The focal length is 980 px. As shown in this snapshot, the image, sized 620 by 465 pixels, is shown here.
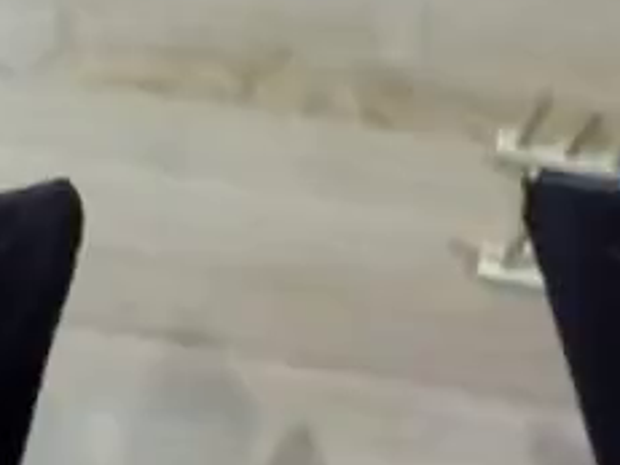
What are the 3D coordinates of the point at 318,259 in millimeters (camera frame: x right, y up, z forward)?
(4, -13, 508)

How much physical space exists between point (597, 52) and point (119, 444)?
1.097ft

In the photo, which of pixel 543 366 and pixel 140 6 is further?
pixel 140 6

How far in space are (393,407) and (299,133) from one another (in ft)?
0.504

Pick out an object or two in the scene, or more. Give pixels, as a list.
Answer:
- natural-wood dish rack (564, 159)

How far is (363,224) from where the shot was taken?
51.5cm

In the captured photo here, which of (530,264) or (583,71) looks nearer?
(530,264)

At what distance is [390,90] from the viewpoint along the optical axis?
0.544 m

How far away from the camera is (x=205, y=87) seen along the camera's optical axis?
544 mm

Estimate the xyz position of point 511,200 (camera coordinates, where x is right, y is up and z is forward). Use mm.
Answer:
(106, 18, 520)

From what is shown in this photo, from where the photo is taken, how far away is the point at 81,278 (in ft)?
1.645

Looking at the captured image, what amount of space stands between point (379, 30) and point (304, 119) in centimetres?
7.3

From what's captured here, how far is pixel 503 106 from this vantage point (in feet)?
1.778

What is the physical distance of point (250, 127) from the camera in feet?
1.753

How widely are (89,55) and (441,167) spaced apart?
0.682 ft

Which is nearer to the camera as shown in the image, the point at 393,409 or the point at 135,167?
the point at 393,409

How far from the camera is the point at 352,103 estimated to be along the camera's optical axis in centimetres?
54.1

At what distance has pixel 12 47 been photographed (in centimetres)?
55.2
